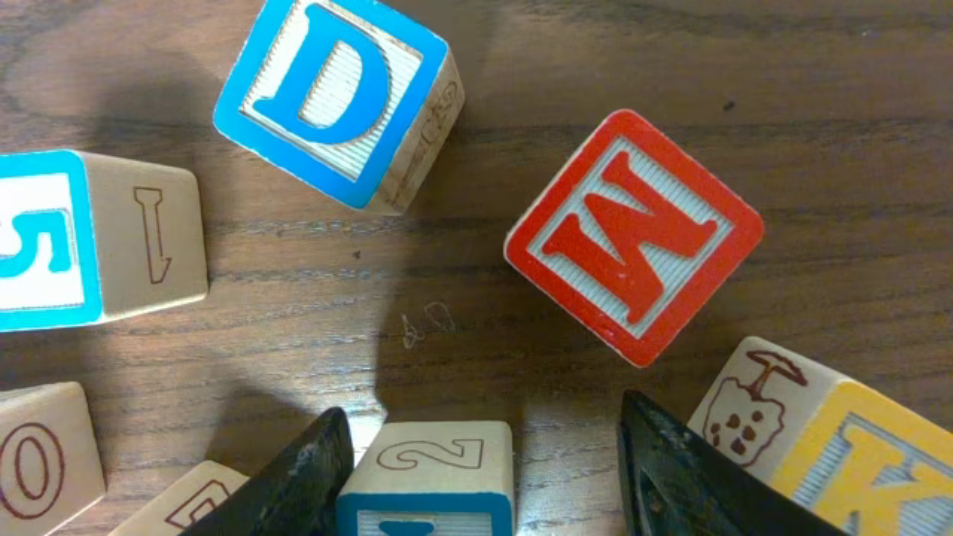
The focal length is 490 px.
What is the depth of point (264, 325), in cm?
11.2
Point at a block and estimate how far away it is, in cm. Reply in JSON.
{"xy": [100, 215], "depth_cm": 8.3}
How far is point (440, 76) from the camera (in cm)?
7.8
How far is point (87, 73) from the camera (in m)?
0.111
